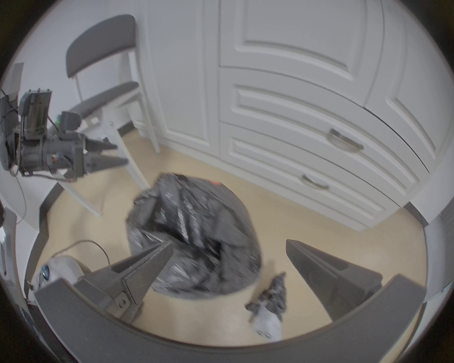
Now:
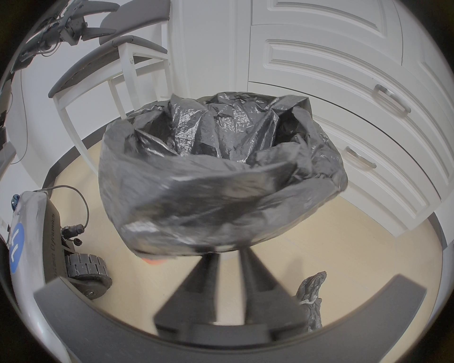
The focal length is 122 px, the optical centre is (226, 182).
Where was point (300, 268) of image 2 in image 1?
[273, 266]
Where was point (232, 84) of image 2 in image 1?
[205, 122]
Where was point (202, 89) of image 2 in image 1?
[177, 122]
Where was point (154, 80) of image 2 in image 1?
[127, 105]
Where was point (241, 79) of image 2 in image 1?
[212, 119]
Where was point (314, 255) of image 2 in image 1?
[281, 256]
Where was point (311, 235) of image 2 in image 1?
[278, 242]
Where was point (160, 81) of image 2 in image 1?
[134, 107]
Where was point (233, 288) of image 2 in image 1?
hidden
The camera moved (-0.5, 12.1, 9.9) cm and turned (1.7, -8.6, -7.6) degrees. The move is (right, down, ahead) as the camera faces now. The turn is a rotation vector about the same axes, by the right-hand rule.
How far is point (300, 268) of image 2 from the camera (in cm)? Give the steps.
Match in image 1: (273, 266)
Lens distortion: too large to triangulate
Depth ≈ 22.1 cm
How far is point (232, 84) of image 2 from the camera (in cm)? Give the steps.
Match in image 1: (205, 122)
Lens distortion: too large to triangulate
Depth ≈ 36.5 cm
